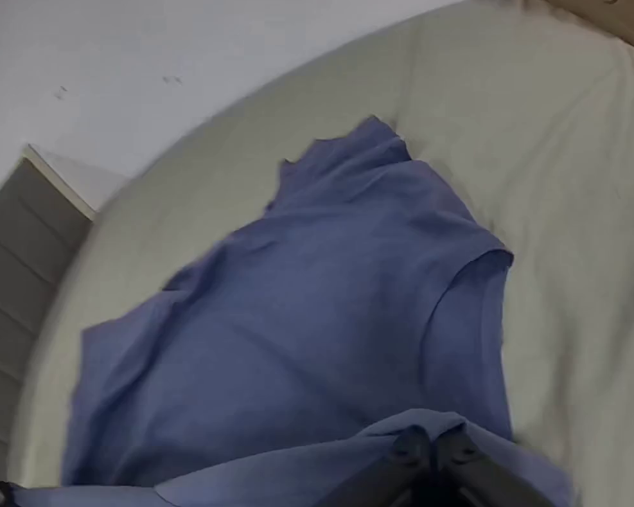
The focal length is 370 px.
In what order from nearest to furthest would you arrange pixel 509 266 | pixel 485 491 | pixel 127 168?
1. pixel 485 491
2. pixel 509 266
3. pixel 127 168

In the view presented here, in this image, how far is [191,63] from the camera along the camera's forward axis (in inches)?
35.63

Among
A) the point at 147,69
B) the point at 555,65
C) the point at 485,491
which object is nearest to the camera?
the point at 485,491

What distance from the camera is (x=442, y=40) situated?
0.57 m

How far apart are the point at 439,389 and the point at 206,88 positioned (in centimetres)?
100.6

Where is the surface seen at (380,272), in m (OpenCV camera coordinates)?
(0.053, 0.015, 0.301)

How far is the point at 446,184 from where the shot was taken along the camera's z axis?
323 millimetres

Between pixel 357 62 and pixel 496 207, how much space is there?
21.51 inches

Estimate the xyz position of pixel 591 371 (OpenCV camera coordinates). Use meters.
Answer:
(0.158, 0.070, 0.163)

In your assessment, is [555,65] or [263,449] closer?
[263,449]

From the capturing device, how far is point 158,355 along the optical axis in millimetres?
415

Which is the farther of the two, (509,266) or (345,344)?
(345,344)

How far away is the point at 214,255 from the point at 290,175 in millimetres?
145

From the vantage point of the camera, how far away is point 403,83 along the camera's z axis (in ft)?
1.68

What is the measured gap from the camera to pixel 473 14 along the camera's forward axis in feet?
2.04

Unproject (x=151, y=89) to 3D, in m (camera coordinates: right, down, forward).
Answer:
(-0.504, -0.462, 0.951)

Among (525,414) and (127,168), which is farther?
(127,168)

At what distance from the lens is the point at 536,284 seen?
0.22 m

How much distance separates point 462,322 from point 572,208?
0.430 ft

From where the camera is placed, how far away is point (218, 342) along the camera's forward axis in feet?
1.20

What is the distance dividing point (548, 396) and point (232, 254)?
1.220 feet

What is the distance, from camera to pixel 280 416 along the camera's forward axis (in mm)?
269

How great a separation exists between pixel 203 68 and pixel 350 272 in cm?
86.6
